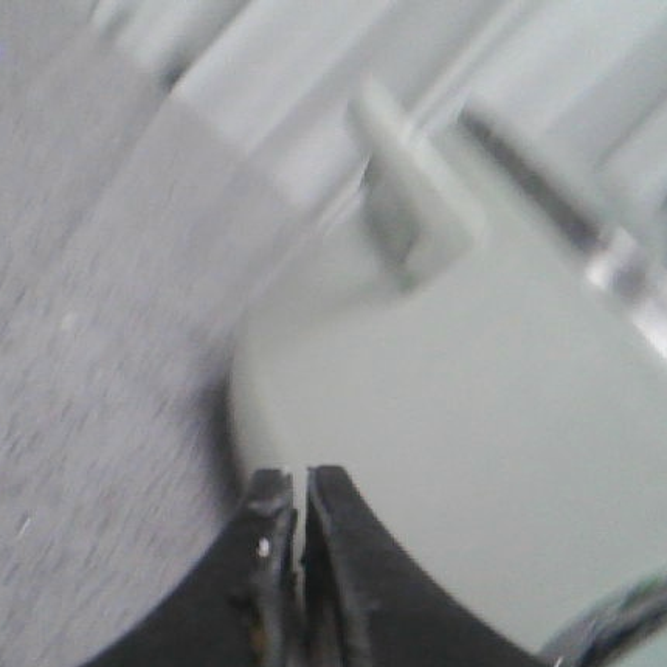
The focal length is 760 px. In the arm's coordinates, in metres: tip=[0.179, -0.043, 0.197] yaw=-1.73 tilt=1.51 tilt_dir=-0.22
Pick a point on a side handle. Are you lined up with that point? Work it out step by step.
Side handle: at (414, 210)
Spot straight below the gripper: below the image
Error right in the image ≈ 0.010 m
Error up in the image ≈ 0.120 m
Image right, in the arm's axes = (cos(yaw), sin(yaw)) = (cos(-1.73), sin(-1.73)) = (-0.159, -0.987)
Image up, in the arm's axes = (-sin(yaw), cos(yaw)) = (0.987, -0.159)
Move = error right × image right + error up × image up = 0.010 × (-0.159, -0.987) + 0.120 × (0.987, -0.159) = (0.117, -0.029) m
Goal = tip + move = (0.179, -0.043) + (0.117, -0.029) = (0.296, -0.072) m
Distance to move = √(0.117² + (-0.029)²) = 0.121 m
Lined up (within 0.02 m)? 0.121 ≥ 0.02, so no
